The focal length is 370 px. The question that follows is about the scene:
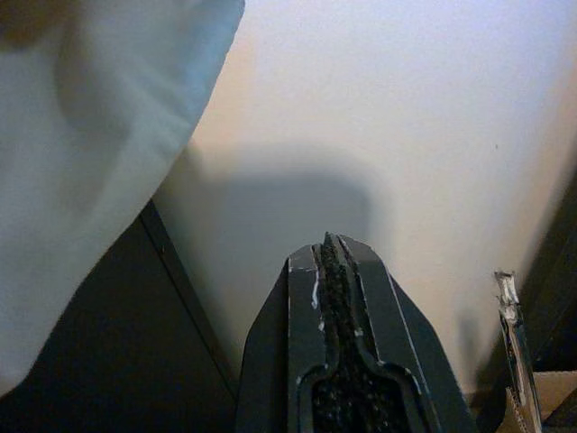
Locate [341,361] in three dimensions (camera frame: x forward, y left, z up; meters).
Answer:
(0.063, -0.009, -0.026)

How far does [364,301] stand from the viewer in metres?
0.070

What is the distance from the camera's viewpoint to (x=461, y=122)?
367mm

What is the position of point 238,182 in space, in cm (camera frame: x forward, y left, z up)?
(41.3, 6.0, 3.5)

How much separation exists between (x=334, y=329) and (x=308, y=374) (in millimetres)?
10

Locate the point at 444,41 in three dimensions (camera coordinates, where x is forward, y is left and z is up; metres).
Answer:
(0.317, -0.133, 0.151)

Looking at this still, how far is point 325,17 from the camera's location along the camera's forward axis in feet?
0.998

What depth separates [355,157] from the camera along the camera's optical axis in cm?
39.2

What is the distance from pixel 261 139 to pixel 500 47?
0.234m

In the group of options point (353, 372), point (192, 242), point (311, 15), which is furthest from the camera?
point (192, 242)

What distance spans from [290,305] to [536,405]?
1.445 feet

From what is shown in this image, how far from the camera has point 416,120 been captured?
36.5 cm

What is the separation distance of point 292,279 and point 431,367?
3.1cm

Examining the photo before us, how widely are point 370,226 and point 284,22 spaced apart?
0.254 meters

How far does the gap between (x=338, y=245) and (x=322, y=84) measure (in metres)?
0.284

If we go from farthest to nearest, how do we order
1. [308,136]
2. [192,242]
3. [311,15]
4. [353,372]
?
1. [192,242]
2. [308,136]
3. [311,15]
4. [353,372]

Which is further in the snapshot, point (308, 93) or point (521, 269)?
point (521, 269)

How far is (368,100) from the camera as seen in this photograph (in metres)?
0.352

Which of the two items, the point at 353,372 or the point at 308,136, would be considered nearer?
the point at 353,372

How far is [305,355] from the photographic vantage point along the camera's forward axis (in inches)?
2.45

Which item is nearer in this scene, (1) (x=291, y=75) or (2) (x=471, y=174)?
(1) (x=291, y=75)

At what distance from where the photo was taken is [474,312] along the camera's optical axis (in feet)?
1.867

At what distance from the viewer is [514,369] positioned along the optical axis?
36.8cm
